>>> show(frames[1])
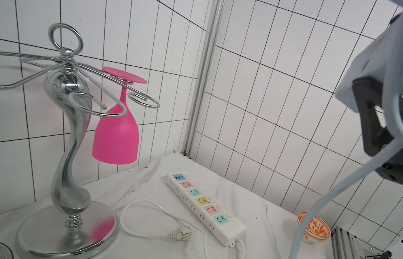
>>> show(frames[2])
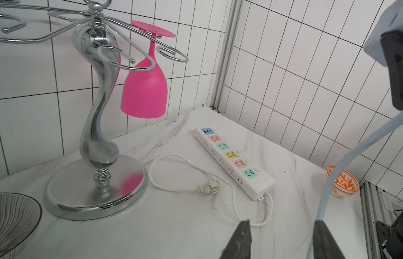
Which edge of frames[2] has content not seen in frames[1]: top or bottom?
bottom
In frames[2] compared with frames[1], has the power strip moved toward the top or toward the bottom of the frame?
toward the top
